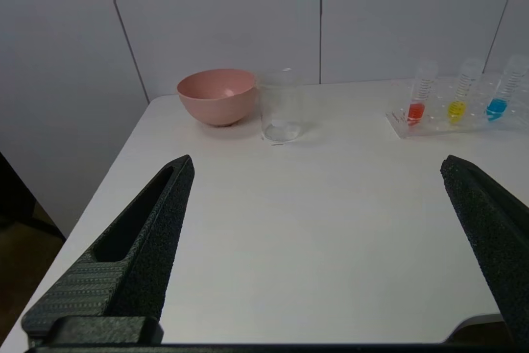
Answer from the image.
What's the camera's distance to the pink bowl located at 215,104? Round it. about 21 inches
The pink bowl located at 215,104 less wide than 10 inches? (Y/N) Y
